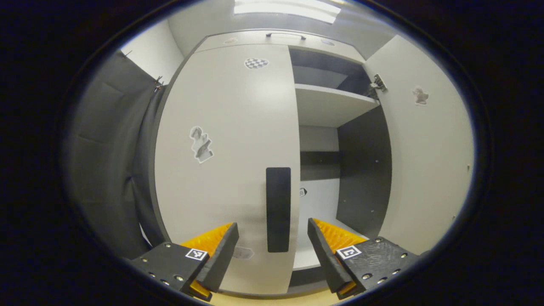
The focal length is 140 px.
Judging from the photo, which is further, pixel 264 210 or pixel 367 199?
pixel 367 199

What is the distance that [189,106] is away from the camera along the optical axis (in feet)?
0.726

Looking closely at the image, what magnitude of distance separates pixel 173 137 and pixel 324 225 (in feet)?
0.948

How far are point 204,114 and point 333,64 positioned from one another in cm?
43.8

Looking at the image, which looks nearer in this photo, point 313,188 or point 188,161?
point 188,161

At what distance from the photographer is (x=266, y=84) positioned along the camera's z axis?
0.773 ft

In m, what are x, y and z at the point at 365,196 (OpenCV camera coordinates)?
(0.299, 0.149, 0.338)

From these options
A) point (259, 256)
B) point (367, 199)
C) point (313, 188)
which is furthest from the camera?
point (313, 188)

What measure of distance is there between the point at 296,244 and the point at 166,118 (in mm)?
382

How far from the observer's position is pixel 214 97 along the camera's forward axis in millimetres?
227

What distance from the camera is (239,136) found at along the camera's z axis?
0.717 feet

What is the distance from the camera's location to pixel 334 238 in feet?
0.296

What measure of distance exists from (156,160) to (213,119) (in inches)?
6.13

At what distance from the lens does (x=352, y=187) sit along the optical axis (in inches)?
16.42

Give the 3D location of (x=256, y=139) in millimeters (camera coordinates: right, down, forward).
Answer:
(-24, -30, 219)

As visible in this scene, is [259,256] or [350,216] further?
[350,216]

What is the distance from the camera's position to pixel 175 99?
0.221m

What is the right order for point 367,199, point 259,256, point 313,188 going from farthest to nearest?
point 313,188, point 367,199, point 259,256

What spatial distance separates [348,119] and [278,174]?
0.403m

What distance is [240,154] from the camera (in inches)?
8.46

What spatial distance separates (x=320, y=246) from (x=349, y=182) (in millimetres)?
437

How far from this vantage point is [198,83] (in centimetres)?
23.0

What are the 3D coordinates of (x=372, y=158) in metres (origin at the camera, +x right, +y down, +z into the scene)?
(0.300, 0.010, 0.319)
